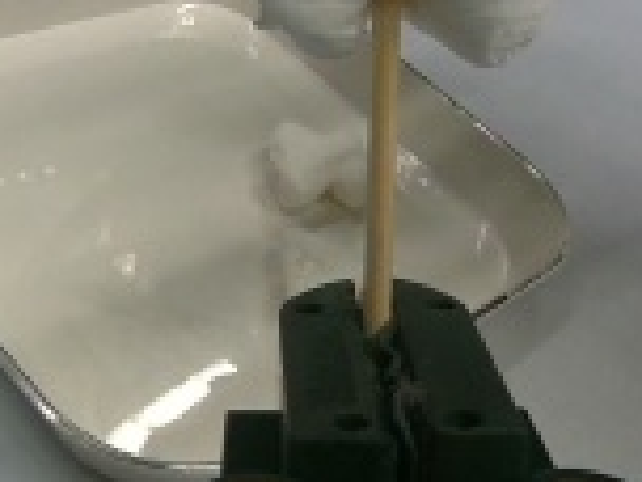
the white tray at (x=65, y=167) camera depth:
21.9 cm.
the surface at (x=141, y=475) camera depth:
15.4 cm.
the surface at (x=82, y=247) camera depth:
20.2 cm.
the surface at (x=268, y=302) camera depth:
20.8 cm.
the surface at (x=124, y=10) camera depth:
27.0 cm.
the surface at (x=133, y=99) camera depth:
24.5 cm.
